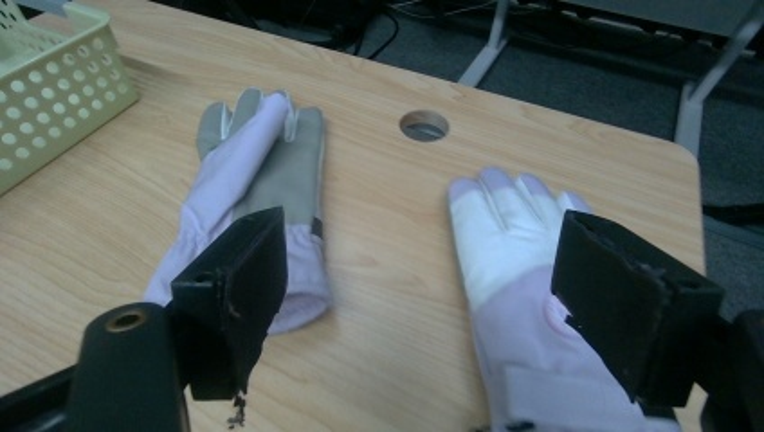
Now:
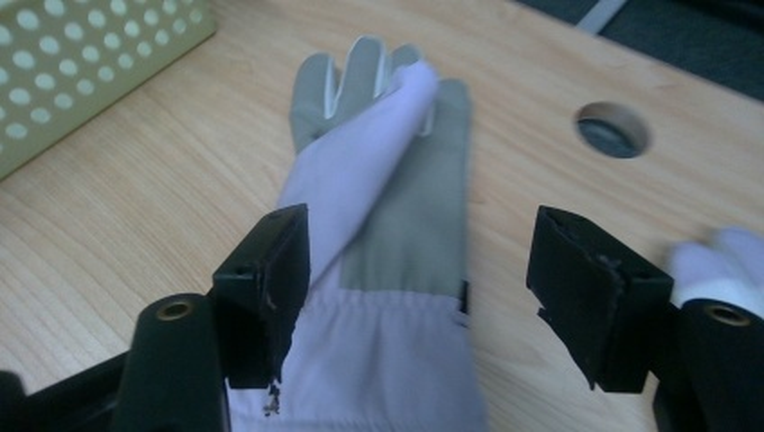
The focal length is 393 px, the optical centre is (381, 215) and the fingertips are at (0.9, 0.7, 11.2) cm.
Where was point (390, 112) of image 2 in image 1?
[255, 125]
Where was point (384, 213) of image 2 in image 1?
[260, 184]
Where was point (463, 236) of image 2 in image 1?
[316, 196]
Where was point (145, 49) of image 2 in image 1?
[84, 113]
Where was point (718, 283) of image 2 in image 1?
[469, 193]
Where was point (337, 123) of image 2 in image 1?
[226, 139]
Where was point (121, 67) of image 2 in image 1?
[66, 127]
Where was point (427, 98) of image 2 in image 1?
[279, 111]
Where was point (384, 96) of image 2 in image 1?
[251, 113]
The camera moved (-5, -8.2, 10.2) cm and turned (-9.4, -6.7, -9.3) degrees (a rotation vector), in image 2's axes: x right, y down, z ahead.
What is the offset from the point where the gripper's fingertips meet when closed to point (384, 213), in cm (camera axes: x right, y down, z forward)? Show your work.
Same point in image 1: (260, 184)
Lens distortion: small
With the camera's turn undone = (260, 184) rotated by (9.4, 6.7, 9.3) degrees = (318, 104)
Shift in y = 104 - 213 = -109 px
Pixels from centre = 104 - 215 = -111 px
Depth = (focal length × move down - pixels from centre × move ahead) / shift = (393 × (-8.2) - (-111) × 10.2) / (-109) = (-3222.6 - (-1132.2)) / (-109) = -2090.4 / (-109) = 19.2 cm
Right of the camera = (x - centre x) × depth / focal length = (384 - 381) × 19.2 / 393 = 0.1 cm
Down from the camera = (y - centre y) × depth / focal length = (213 - 215) × 19.2 / 393 = -0.1 cm
From the fingertips = (right, down, depth) - fingertips = (0.1, -0.1, 19.2) - (0.9, 0.7, 11.2) = (-0.8, -0.8, 8.0) cm
Between the fingers? no
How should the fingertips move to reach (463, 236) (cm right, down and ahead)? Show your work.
Same point in image 1: (316, 196)
Lens distortion: small
With the camera's turn undone = (316, 196) rotated by (9.4, 6.7, 9.3) degrees = (371, 124)
Shift in y = 124 - 236 = -112 px
Pixels from centre = 124 - 215 = -91 px
Depth = (focal length × move down - pixels from centre × move ahead) / shift = (393 × (-8.2) - (-91) × 10.2) / (-112) = (-3222.6 - (-928.2)) / (-112) = -2294.4 / (-112) = 20.5 cm
Right of the camera = (x - centre x) × depth / focal length = (463 - 381) × 20.5 / 393 = 4.3 cm
Down from the camera = (y - centre y) × depth / focal length = (236 - 215) × 20.5 / 393 = 1.1 cm
From the fingertips = (right, down, depth) - fingertips = (4.3, 1.1, 20.5) - (0.9, 0.7, 11.2) = (3.4, 0.4, 9.3) cm
Between the fingers? no
